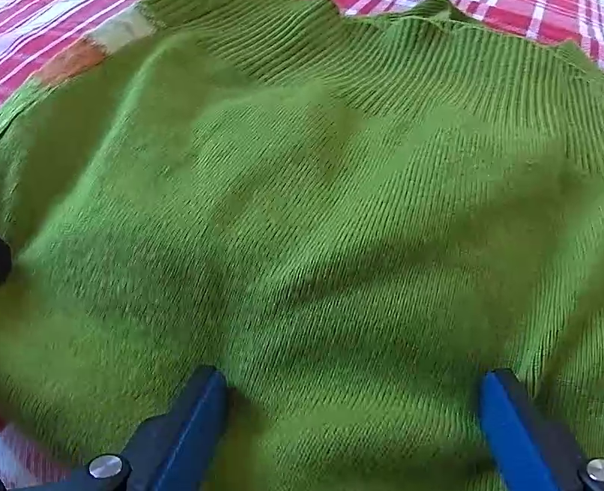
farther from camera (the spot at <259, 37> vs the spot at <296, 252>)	The spot at <259, 37>
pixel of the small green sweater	<348, 219>
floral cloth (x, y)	No floral cloth visible
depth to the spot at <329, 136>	6.5 in
